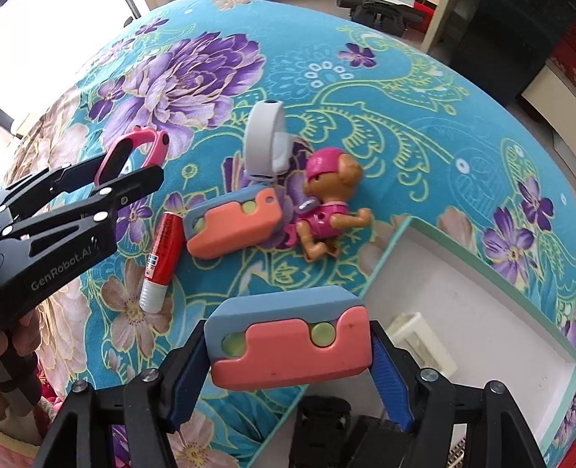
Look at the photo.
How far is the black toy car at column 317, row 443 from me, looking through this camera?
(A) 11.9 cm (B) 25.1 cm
(A) 11.9 cm
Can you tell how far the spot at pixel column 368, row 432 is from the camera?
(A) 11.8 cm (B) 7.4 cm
(A) 11.8 cm
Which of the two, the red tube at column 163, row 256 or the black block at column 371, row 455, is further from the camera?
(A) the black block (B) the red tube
(B) the red tube
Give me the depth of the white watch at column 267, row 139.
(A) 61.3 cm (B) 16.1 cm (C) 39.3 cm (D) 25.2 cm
(B) 16.1 cm
